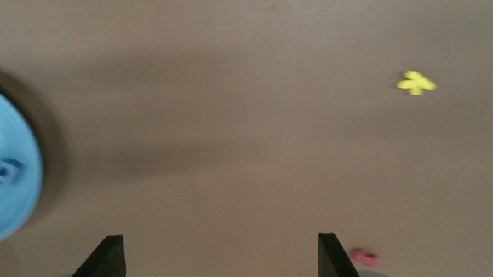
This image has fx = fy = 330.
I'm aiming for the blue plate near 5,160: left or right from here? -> left
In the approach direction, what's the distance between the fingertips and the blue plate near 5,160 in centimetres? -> 18.7
